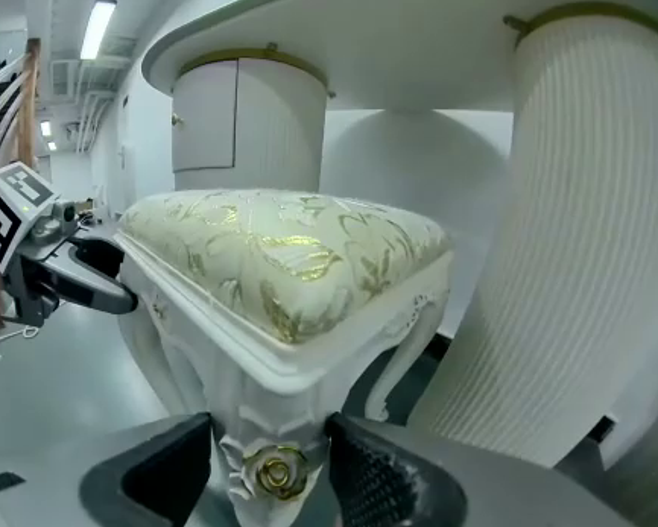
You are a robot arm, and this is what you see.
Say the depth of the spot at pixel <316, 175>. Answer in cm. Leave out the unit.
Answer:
59.1
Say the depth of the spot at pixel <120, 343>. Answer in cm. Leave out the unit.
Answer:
46.5
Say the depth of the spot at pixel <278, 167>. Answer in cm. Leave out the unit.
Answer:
47.6
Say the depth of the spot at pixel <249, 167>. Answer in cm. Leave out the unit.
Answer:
44.1
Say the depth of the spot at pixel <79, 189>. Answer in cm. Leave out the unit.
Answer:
390.9
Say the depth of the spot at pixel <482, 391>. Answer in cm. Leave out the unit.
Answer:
27.2
